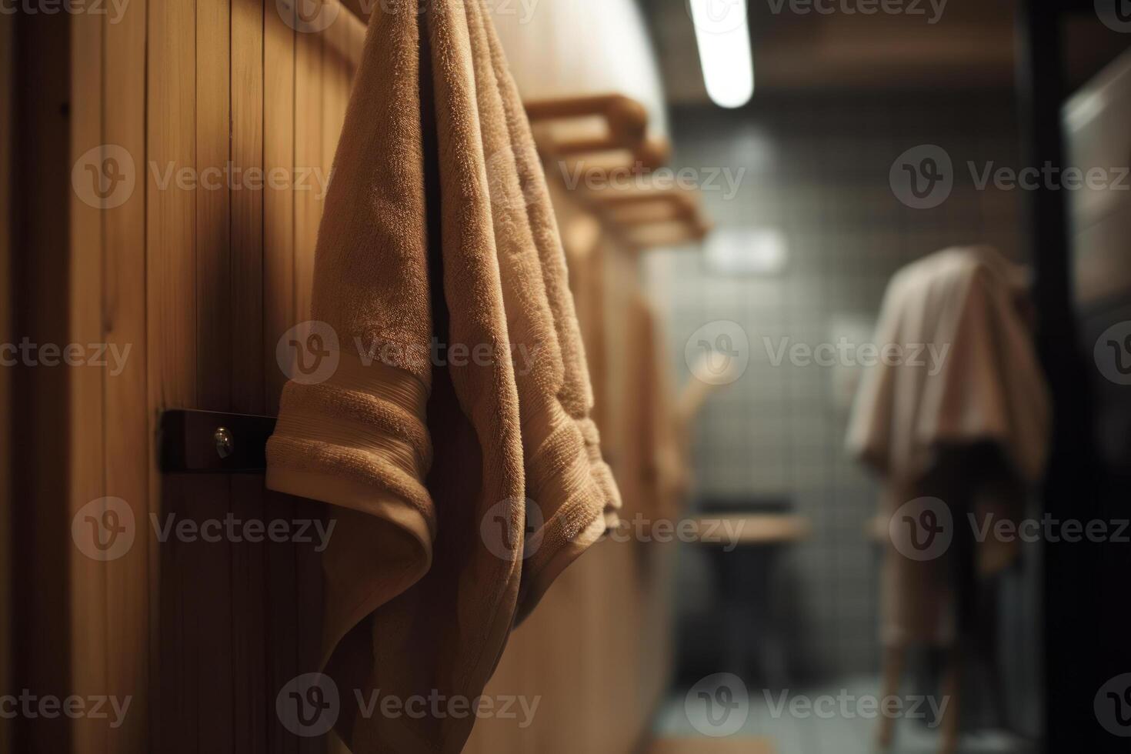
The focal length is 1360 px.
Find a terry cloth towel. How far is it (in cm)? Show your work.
Position in the image: (949, 413)
Edge pixels: (925, 640), (972, 247)
Size in the image = sqrt((972 - 925)^2 + (640 - 247)^2) = 396 px
True size: about 80.0 cm
Distance = focal length * true size / size in the image = 1360 * 80.0 / 396 = 274.7 cm
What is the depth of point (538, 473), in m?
1.413
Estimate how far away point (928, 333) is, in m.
2.800
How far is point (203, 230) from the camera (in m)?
1.337
